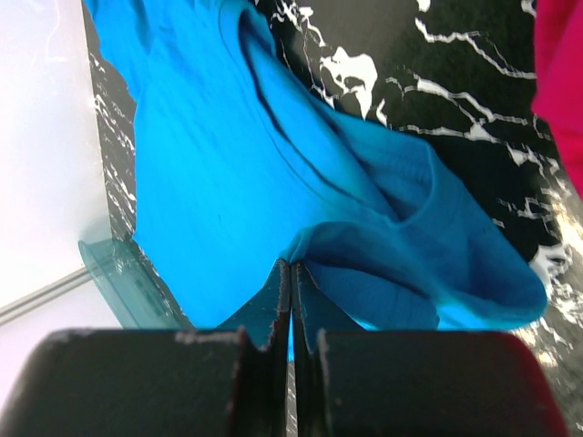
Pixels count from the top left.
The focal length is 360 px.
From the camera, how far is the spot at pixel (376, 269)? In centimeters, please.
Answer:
The spot at pixel (376, 269) sits about 17.0 centimeters away.
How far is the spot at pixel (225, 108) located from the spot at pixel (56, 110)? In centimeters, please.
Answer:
I'd say 36.4 centimeters.
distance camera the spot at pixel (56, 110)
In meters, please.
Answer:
Approximately 0.509 meters.
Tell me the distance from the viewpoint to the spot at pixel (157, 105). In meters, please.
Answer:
0.377 meters or so.
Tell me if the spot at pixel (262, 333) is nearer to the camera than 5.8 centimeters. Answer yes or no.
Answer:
no
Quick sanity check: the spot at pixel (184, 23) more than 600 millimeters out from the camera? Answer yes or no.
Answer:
no
